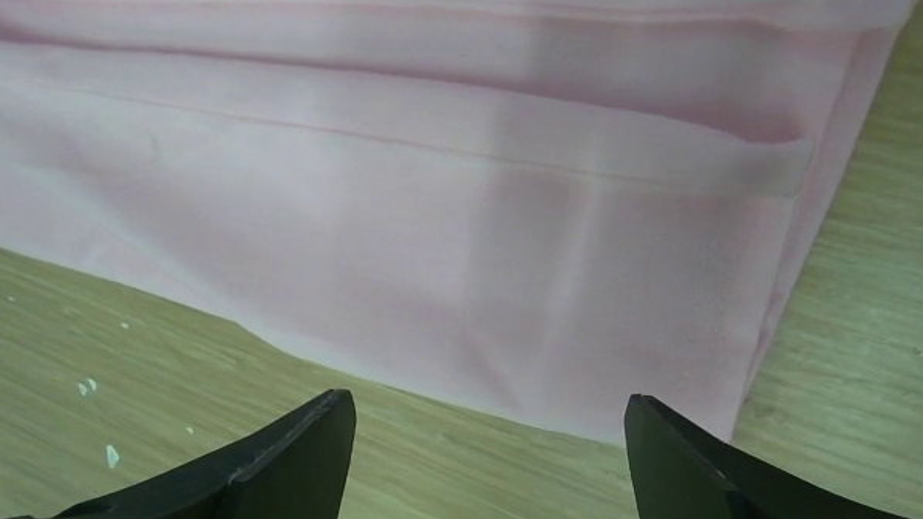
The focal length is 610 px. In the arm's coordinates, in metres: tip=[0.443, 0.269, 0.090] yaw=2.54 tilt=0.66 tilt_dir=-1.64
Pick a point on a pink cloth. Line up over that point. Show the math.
Pink cloth: pixel (527, 192)
Where the gripper would land: (562, 325)
Error right in the image: about -0.013 m
Error up in the image: about 0.045 m
Image right, in the arm's axes = (cos(yaw), sin(yaw)) = (cos(2.54), sin(2.54)) = (-0.824, 0.566)
Image up, in the arm's axes = (-sin(yaw), cos(yaw)) = (-0.566, -0.824)
Move = error right * image right + error up * image up = -0.013 * (-0.824, 0.566) + 0.045 * (-0.566, -0.824) = (-0.015, -0.044) m
Target = tip + move = (0.443, 0.269) + (-0.015, -0.044) = (0.428, 0.225) m
Distance to move = sqrt((-0.015)^2 + (-0.044)^2) = 0.046 m
Already lined up (within 0.02 m)? 0.046 >= 0.02, so no
